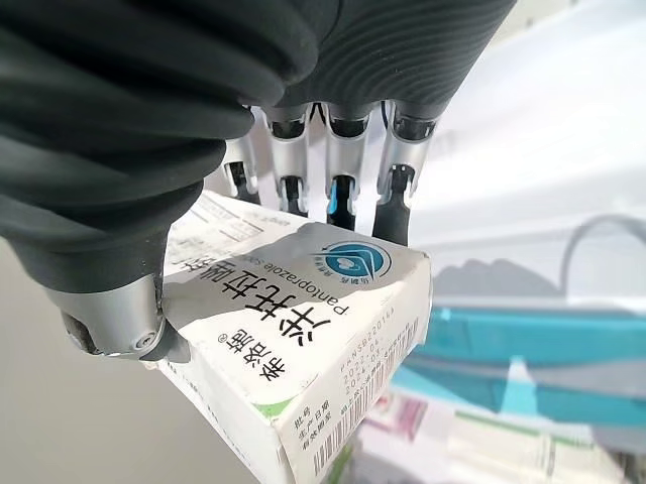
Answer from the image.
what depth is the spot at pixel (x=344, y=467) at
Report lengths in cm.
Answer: Approx. 47 cm
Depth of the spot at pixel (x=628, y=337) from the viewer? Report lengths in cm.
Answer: Approx. 21 cm
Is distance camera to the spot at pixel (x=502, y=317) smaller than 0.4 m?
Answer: Yes
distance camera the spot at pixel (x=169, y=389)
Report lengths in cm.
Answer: Approx. 61 cm
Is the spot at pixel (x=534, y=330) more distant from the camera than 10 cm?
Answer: Yes
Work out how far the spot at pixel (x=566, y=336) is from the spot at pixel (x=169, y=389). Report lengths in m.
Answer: Approx. 0.65 m
